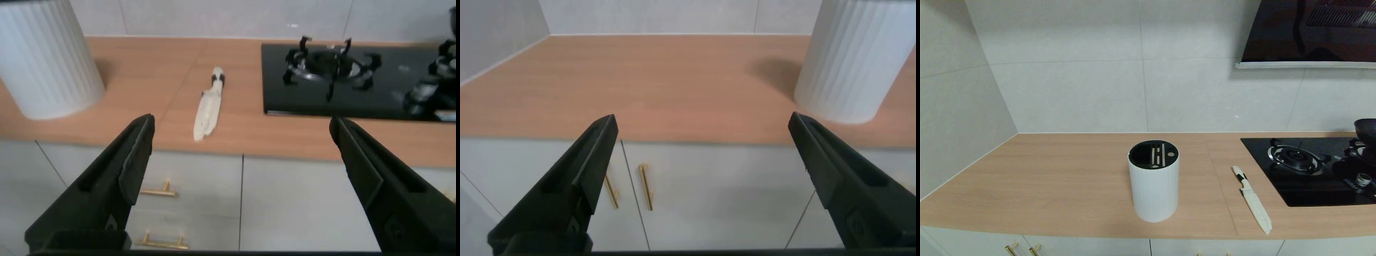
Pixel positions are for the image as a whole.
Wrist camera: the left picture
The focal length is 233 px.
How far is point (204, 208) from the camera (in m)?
0.565
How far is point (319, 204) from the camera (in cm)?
50.9
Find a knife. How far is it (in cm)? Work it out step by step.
Position in the image: (209, 107)
Opposite edges: (199, 102), (219, 106)
Size in the image = √((219 - 199)² + (106 - 102)²) = 20 px
Physical size ≈ 4.0 cm
Depth = focal length · physical size / size in the image = 233 · 4.0 / 20 = 46.6 cm
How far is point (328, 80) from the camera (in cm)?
52.0
